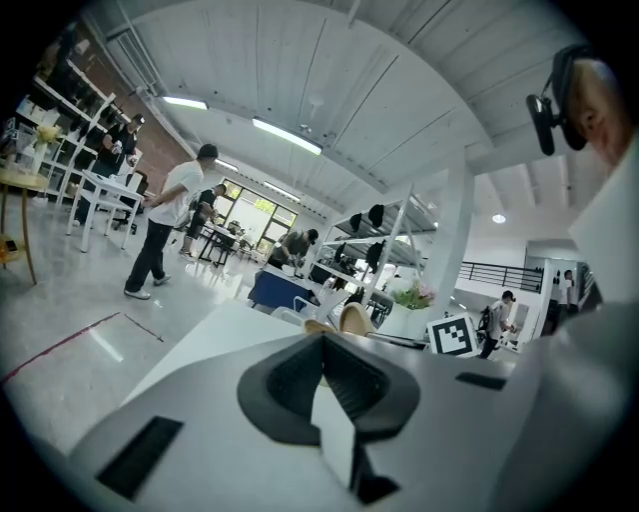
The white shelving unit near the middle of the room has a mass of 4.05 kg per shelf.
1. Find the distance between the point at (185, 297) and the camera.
about 139 centimetres
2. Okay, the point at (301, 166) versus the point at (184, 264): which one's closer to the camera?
the point at (184, 264)
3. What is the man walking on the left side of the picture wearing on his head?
A dark cap
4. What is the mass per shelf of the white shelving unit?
Each shelf of the white shelving unit has a mass of 4.05 kg.
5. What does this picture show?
It is a fisheye view from a gripper in a bright, open workspace with a white ceiling, where several people stand or walk among tables and shelves.
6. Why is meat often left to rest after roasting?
Resting lets the juices settle back into the meat, so less is lost when it is carved.
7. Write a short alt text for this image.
Wide-angle gripper view of people moving around a bright indoor workspace.
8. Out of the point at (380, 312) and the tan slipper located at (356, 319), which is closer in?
the tan slipper located at (356, 319)
